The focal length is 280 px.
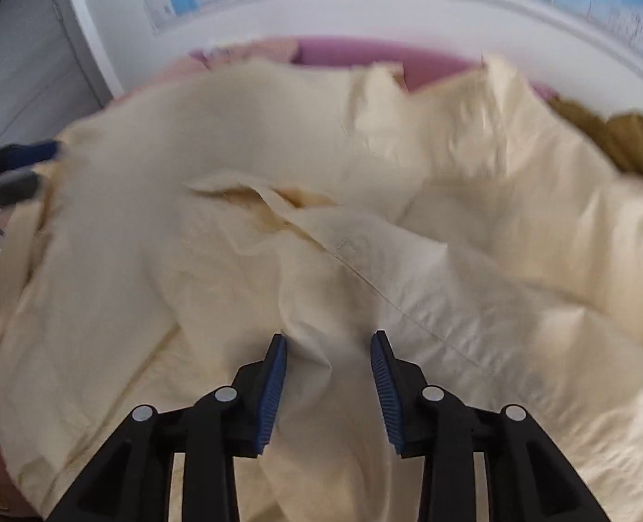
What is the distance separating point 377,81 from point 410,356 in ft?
0.667

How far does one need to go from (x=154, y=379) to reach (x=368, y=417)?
12.1cm

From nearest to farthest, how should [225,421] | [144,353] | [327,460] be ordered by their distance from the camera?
[225,421] → [327,460] → [144,353]

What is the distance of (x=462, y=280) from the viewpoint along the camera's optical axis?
117 mm

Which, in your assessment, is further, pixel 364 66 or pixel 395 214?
pixel 364 66

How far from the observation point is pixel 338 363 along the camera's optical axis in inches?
4.23

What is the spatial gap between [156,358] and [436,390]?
0.149 metres

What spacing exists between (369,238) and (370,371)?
5.5 cm

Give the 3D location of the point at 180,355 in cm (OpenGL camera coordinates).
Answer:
(-8.0, -5.2, -13.9)

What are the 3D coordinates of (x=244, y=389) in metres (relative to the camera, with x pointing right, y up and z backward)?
(-0.024, -0.040, -0.081)

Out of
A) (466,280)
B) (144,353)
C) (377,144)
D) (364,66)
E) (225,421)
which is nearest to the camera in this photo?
(225,421)

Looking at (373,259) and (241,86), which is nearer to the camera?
(373,259)

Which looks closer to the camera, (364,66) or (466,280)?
(466,280)

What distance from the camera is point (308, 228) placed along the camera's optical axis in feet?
0.397

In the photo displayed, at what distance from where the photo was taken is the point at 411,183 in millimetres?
173

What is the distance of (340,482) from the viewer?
9.0 cm

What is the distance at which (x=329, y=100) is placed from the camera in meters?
0.206

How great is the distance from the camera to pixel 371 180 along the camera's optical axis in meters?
0.181

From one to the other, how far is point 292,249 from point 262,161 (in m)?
0.108

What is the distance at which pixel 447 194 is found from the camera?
161mm

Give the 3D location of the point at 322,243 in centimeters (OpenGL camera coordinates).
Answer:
(0.1, 0.7, -11.8)

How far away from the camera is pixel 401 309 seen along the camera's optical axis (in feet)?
0.366

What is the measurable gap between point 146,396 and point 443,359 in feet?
0.517
